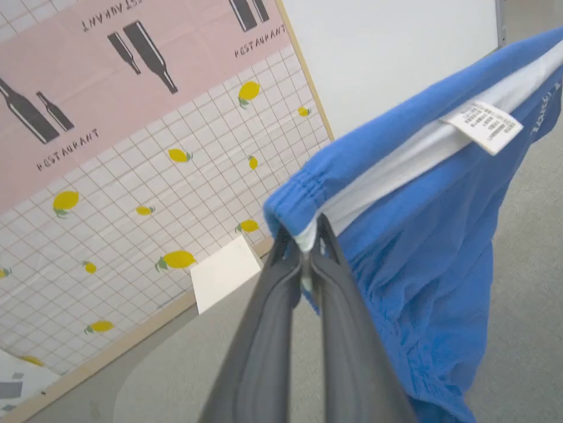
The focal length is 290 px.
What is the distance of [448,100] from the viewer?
13.0 cm

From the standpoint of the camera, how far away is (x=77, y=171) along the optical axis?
76.7 cm

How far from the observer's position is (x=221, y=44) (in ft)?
2.535

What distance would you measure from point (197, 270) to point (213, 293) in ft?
0.525

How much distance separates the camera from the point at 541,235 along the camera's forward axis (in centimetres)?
35.8

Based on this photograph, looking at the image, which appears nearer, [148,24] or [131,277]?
[148,24]

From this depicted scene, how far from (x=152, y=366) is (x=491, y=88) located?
602 mm

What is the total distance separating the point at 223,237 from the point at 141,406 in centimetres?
61.2

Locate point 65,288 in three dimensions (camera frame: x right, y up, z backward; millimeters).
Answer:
(-658, -235, -888)

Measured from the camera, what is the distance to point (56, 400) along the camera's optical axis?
105.7cm

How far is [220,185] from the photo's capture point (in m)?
0.945

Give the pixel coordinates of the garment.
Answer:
(417,235)

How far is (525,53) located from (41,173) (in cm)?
95.6

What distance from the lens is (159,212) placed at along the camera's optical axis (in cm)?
90.3

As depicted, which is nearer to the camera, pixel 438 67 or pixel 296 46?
pixel 296 46

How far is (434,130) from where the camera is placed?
13.5 centimetres

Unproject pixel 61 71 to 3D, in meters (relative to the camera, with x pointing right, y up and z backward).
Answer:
(-0.520, 0.329, -0.665)

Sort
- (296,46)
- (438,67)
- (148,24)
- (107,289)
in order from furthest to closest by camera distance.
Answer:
(438,67)
(107,289)
(296,46)
(148,24)
